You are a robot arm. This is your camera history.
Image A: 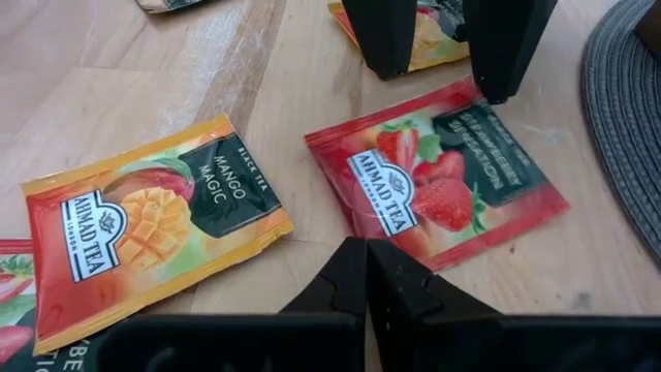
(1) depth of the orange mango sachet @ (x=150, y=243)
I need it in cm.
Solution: 10.5
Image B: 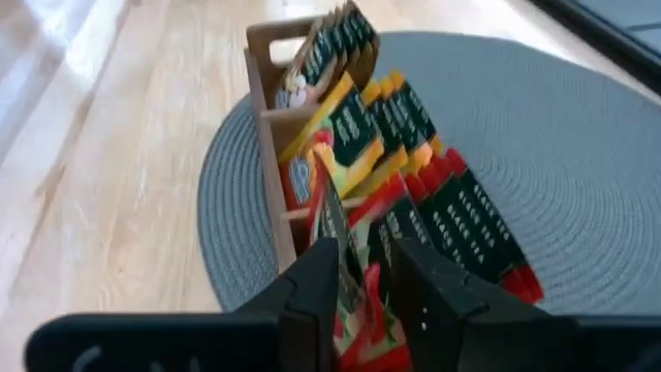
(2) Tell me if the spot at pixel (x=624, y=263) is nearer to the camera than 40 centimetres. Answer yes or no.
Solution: Yes.
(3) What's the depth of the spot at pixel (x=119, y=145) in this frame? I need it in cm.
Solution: 26.4
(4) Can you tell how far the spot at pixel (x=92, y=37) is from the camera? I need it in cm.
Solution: 37.8
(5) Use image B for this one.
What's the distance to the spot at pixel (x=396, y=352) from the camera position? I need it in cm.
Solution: 11.7
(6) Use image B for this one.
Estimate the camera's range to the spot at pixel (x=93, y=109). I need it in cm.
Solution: 29.4
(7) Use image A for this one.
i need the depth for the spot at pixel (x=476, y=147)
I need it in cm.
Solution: 12.8
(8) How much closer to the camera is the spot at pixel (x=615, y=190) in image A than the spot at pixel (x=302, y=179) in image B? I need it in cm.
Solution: 6.5
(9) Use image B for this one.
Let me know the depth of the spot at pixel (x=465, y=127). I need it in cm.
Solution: 26.8
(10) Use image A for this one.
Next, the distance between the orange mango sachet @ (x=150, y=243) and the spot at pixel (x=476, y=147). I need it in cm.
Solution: 11.9
